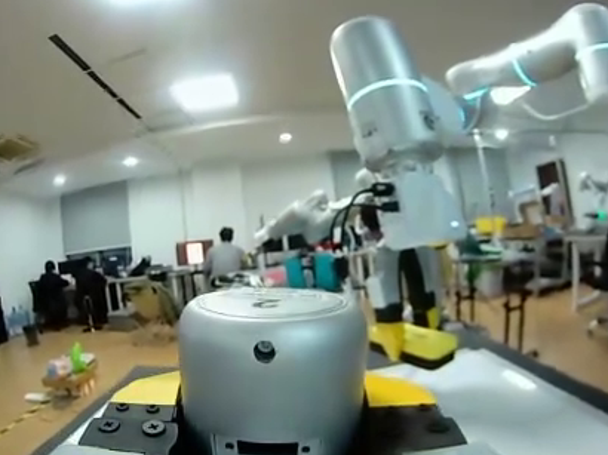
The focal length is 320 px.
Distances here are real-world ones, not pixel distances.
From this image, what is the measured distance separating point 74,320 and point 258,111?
14.550ft

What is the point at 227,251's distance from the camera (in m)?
3.873

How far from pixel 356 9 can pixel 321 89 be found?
1352mm

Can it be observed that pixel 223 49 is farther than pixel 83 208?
No

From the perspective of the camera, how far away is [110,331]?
3.688 meters

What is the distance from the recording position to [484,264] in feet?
6.165

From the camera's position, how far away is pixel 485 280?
139.39 inches

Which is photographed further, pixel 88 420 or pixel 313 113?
pixel 313 113

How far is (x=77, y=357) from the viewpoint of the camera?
1.808 metres

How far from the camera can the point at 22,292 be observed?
3.399m

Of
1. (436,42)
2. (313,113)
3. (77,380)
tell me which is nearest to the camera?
(77,380)

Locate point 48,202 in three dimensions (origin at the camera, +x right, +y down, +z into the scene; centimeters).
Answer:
(-457.1, -53.1, 427.5)

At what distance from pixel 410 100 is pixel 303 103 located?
3528 mm

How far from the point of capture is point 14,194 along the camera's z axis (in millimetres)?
3424

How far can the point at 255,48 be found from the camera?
2.346m

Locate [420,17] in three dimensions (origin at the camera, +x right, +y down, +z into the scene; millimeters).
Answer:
(979, -1719, 2016)

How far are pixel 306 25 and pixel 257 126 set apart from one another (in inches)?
74.03
